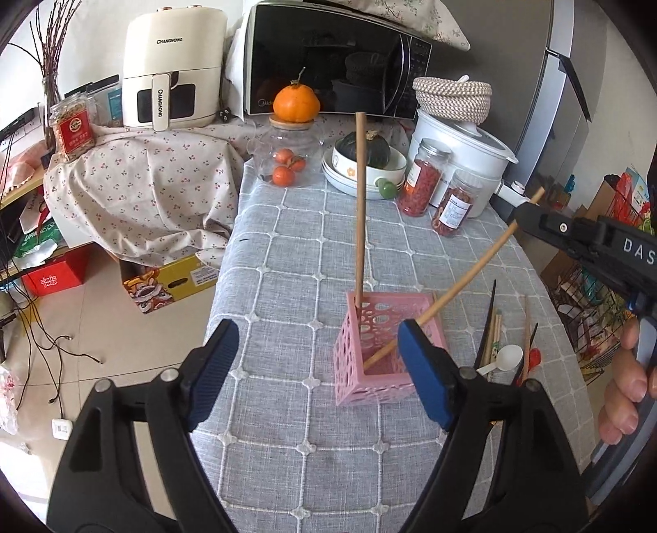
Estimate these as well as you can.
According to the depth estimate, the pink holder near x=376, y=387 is 7 inches from the camera.
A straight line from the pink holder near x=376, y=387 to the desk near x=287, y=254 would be 9 inches long.
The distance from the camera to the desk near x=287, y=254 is 14 inches.
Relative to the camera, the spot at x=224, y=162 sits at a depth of 19 inches.
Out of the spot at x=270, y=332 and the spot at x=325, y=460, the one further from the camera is the spot at x=270, y=332.
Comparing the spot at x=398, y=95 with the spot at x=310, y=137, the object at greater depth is the spot at x=398, y=95.
